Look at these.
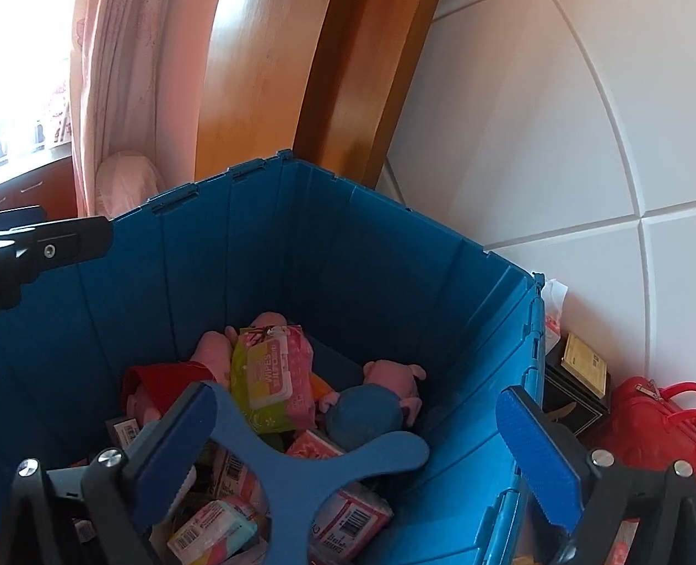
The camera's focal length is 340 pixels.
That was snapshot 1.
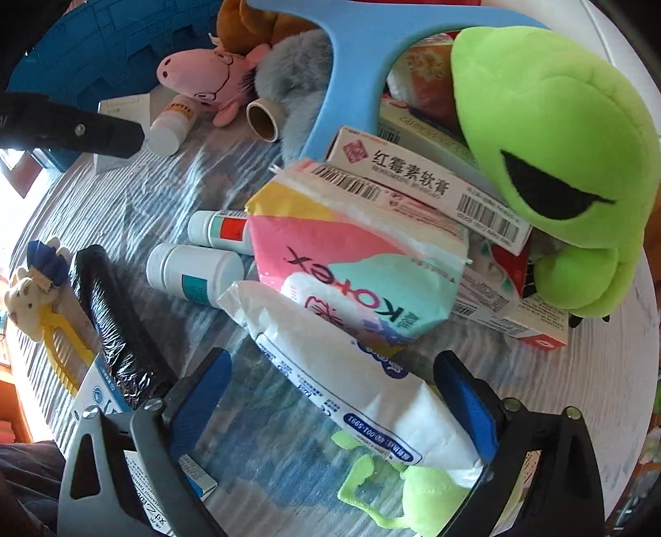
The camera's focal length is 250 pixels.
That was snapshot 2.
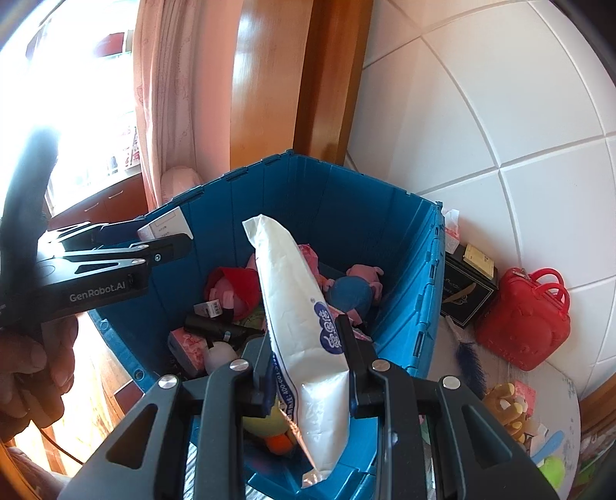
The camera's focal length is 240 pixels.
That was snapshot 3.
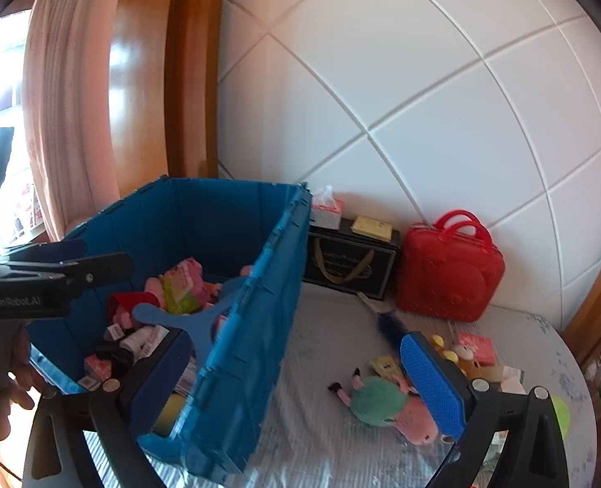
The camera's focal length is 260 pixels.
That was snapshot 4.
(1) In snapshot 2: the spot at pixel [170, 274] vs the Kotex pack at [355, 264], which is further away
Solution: That's the spot at pixel [170, 274].
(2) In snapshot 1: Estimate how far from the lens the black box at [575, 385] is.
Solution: 422 mm.
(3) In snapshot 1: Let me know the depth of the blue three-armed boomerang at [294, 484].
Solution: I'd say 280 mm.
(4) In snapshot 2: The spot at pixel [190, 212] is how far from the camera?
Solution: 177 mm.
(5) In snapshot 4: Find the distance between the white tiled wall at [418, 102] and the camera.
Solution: 529 mm or so.
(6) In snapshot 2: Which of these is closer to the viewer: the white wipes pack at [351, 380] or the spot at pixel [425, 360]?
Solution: The white wipes pack at [351, 380] is closer to the camera.
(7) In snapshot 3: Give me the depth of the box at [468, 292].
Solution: About 517 mm from the camera.
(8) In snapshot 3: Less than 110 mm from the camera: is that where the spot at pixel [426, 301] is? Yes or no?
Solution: no
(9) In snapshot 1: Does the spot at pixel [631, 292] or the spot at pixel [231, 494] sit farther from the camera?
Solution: That's the spot at pixel [631, 292].
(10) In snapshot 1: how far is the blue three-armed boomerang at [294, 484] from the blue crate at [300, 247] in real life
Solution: ~357 mm
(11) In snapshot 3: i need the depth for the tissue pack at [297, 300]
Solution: Depth: 98 mm.
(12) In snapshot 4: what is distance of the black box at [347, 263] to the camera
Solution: That's 664 mm.
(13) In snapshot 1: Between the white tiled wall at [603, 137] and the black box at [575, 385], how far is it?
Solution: Close to 386 mm.
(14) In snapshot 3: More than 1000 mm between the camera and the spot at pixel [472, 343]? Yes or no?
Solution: no
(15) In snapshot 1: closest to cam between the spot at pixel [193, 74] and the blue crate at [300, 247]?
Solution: The blue crate at [300, 247] is nearer.
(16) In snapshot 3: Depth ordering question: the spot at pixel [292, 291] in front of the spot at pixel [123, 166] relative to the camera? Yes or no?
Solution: yes
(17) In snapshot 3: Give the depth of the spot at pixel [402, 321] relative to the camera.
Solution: About 264 mm.
